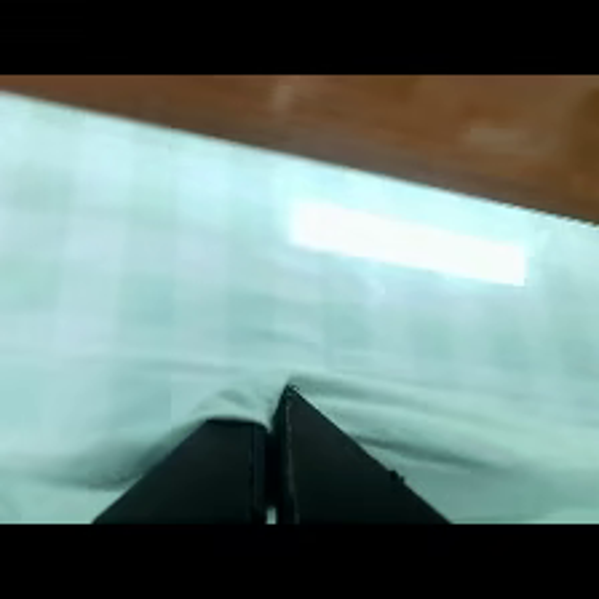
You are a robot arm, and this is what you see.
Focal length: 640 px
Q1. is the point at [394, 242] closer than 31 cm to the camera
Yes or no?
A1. No

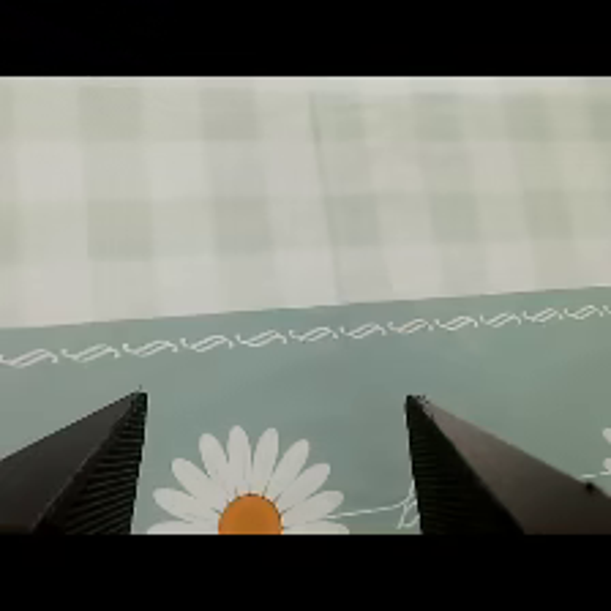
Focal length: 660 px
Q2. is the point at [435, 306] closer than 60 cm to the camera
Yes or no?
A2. Yes

